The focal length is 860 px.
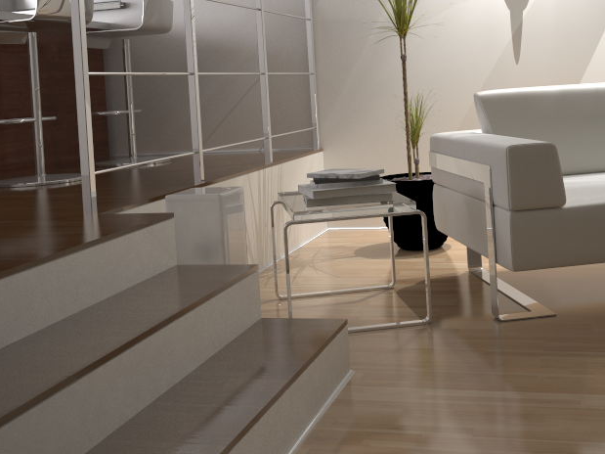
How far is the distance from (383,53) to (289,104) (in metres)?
0.61

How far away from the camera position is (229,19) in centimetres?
478

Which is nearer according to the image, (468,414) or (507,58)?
(468,414)

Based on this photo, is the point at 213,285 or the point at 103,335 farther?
the point at 213,285

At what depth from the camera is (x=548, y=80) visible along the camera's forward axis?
429 cm

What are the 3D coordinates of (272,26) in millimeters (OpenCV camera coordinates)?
(-173, -1115, 4711)

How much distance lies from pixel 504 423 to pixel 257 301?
77 centimetres

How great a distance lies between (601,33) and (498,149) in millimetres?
1930

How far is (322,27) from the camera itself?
4.62 meters

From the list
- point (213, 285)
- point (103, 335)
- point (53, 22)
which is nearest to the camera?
point (103, 335)

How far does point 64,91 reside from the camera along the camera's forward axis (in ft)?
15.2

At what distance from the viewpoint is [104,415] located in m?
1.71

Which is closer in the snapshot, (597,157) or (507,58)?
(597,157)

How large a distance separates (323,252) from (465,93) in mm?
1154

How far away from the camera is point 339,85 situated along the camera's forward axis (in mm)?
4647

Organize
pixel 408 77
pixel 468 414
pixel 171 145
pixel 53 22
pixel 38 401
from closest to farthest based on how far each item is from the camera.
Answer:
1. pixel 38 401
2. pixel 468 414
3. pixel 53 22
4. pixel 408 77
5. pixel 171 145

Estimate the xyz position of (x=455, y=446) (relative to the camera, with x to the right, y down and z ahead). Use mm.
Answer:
(331, 465, 1909)

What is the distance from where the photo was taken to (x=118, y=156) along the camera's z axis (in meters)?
5.13

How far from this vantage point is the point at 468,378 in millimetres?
2315

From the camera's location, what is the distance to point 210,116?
4916 millimetres

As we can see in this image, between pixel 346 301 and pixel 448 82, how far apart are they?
174 cm

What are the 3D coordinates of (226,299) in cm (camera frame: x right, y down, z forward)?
(-19, 18, 225)

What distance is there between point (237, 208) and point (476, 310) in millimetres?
887
